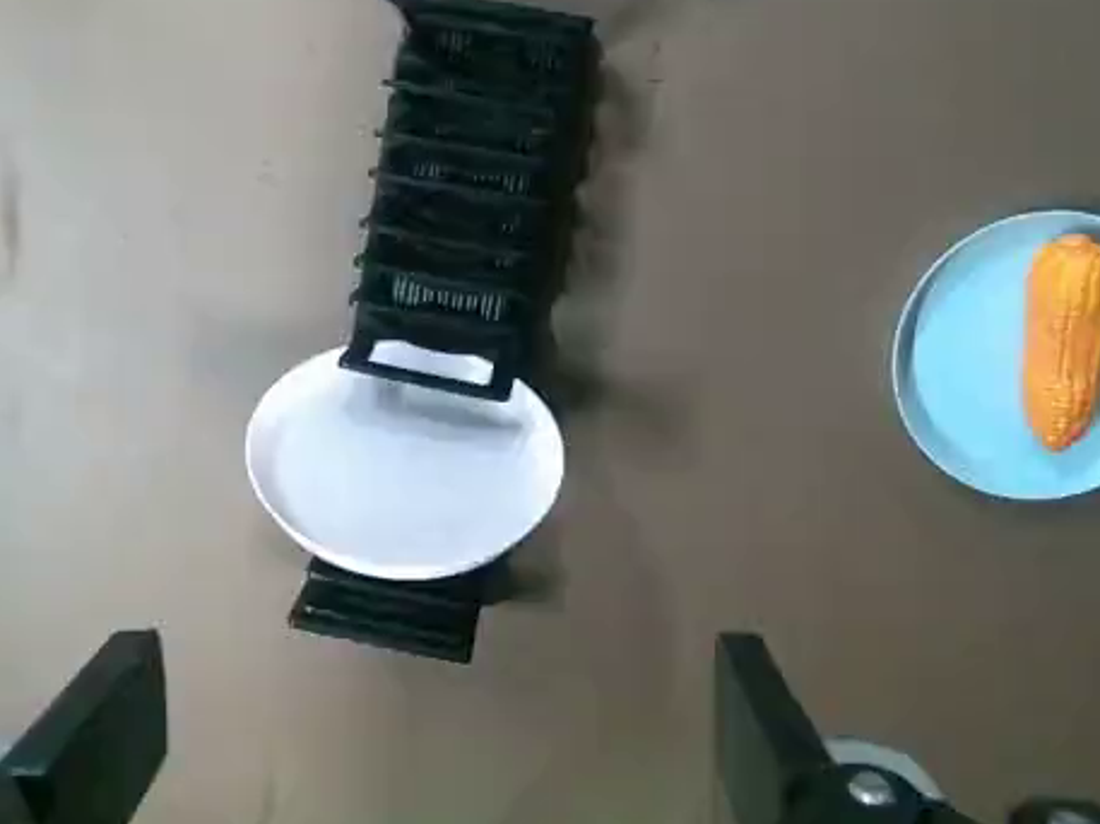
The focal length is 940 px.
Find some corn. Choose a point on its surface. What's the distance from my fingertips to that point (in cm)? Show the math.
Where the fingertips would meet: at (445, 641), depth: about 15.6 cm
Corn: at (1067, 333), depth: about 56.4 cm
Ahead = object depth - fingertip depth = 56.4 - 15.6 = 40.8 cm
Right of the fingertips: about 35.6 cm
Down from the fingertips: about -4.3 cm
Total distance = sqrt(ahead^2 + right^2 + down^2) = sqrt(40.8^2 + 35.6^2 + (-4.3)^2) = 54.3 cm
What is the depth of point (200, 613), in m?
0.69
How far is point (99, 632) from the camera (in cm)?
70.1
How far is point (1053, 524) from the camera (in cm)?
62.2
